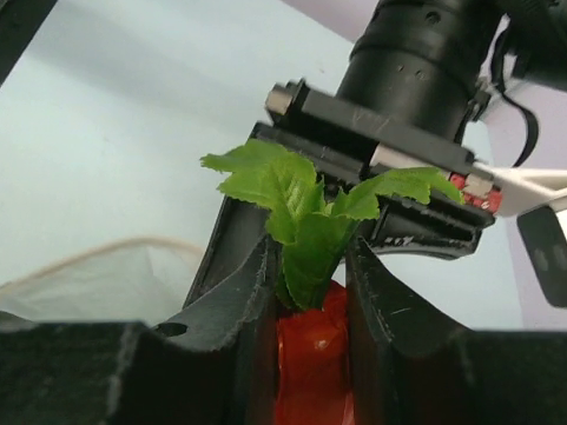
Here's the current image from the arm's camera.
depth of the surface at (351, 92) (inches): 7.6
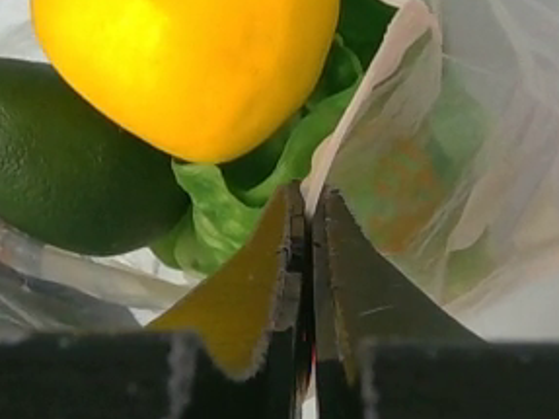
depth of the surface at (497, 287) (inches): 14.1
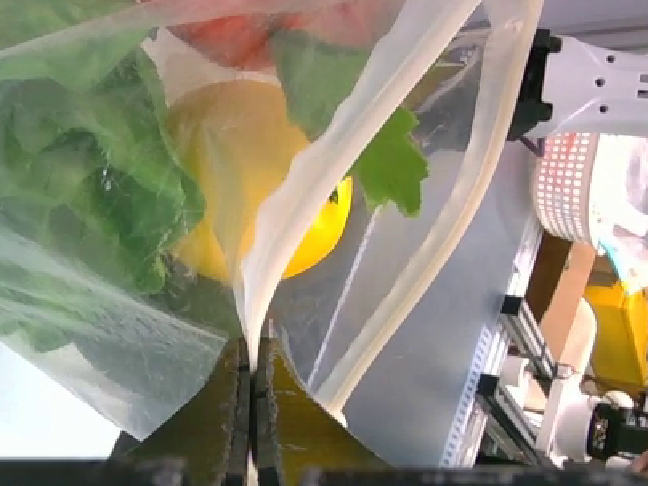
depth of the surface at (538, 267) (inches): 43.0
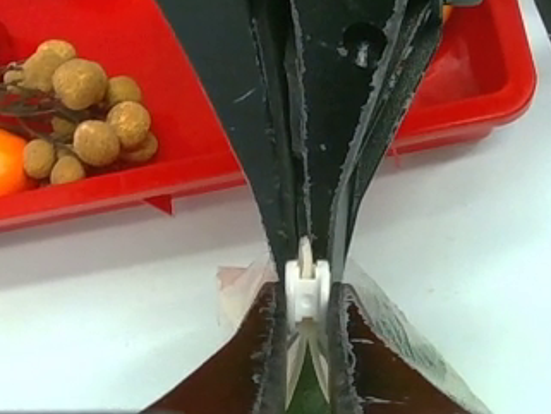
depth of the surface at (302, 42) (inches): 4.3
